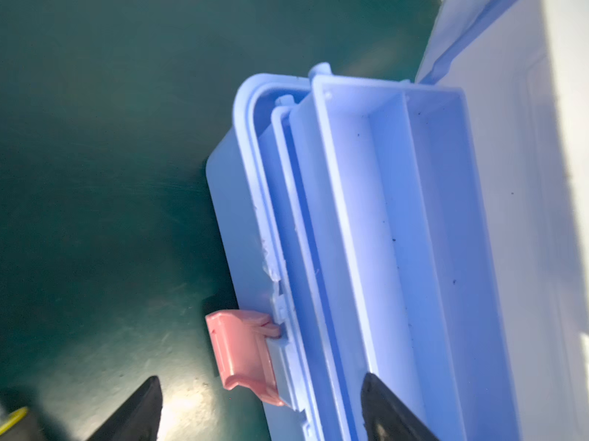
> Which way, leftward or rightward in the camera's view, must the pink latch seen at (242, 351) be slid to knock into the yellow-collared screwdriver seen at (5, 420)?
Leftward
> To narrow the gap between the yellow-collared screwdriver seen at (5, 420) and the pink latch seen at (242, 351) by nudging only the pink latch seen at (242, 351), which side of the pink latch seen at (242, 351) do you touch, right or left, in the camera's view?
Right
